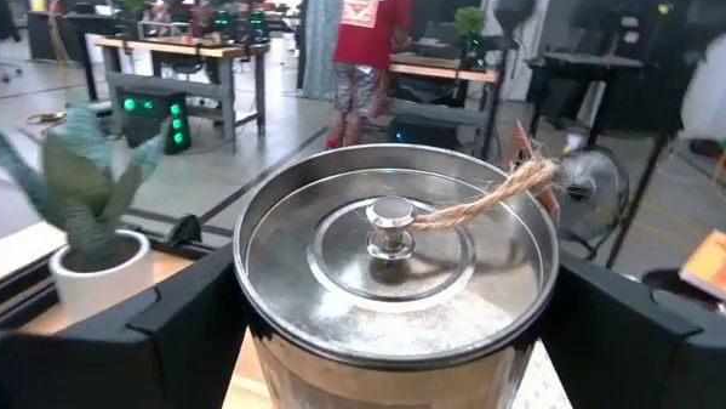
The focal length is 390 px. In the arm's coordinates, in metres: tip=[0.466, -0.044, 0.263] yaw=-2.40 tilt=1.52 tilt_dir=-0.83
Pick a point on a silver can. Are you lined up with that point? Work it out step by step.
Silver can: at (396, 310)
Going straight down, the gripper lands at: (393, 255)
Offset right in the picture: about -0.002 m
Offset up in the picture: about -0.026 m
Picture right, in the arm's axes = (cos(yaw), sin(yaw)) = (cos(-2.40), sin(-2.40)) = (-0.737, -0.675)
Picture up, in the arm's axes = (-sin(yaw), cos(yaw)) = (0.675, -0.737)
Move = offset right * picture right + offset up * picture up = -0.002 * (-0.737, -0.675) + (-0.026) * (0.675, -0.737) = (-0.016, 0.021) m
Target = tip + move = (0.466, -0.044) + (-0.016, 0.021) = (0.450, -0.023) m
Length of the move = sqrt((-0.016)^2 + 0.021^2) = 0.026 m
Lined up (within 0.02 m)? 0.026 >= 0.02, so no
